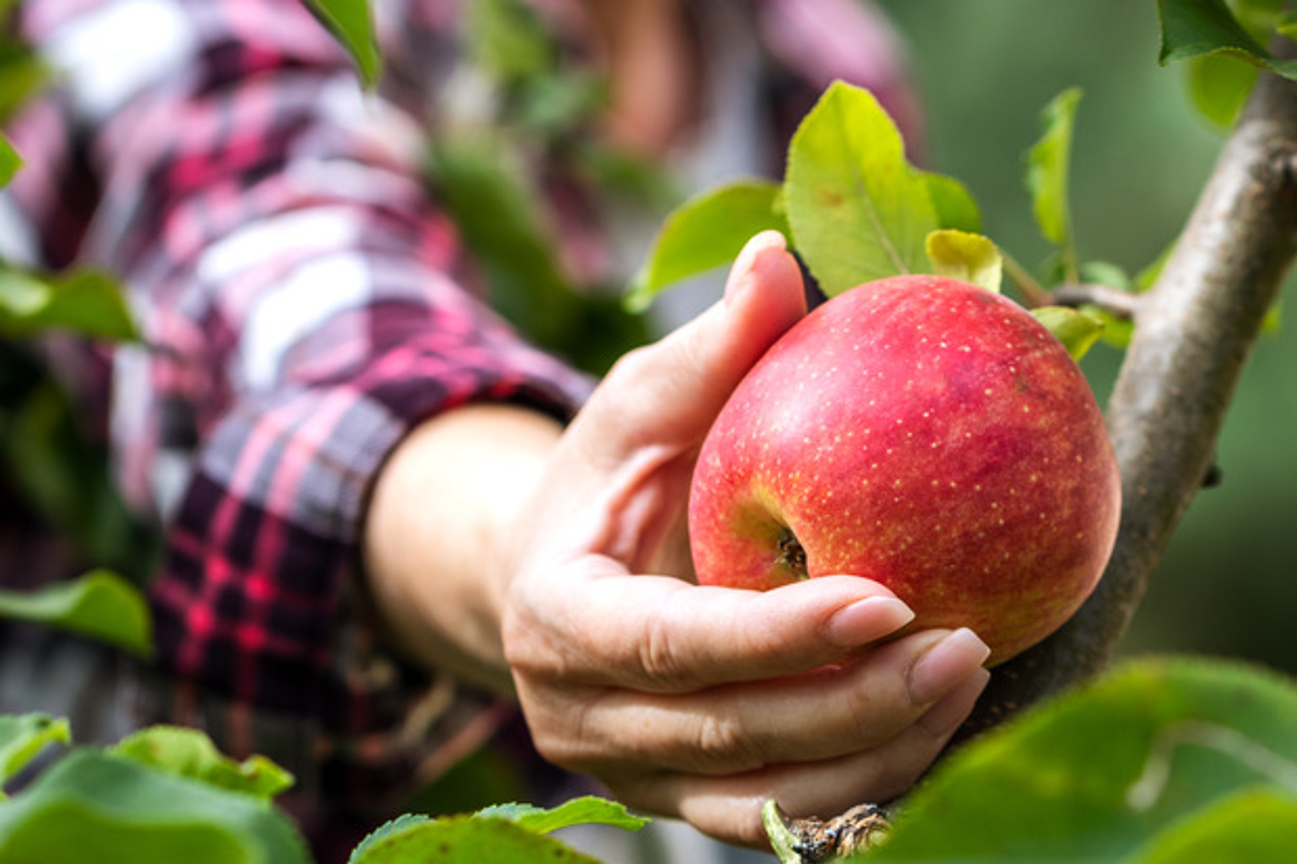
The true width of the apple at (915,463) is 78 millimetres.
Relative to the camera, the apple at (915,463) sits at a depth of 331 millimetres.
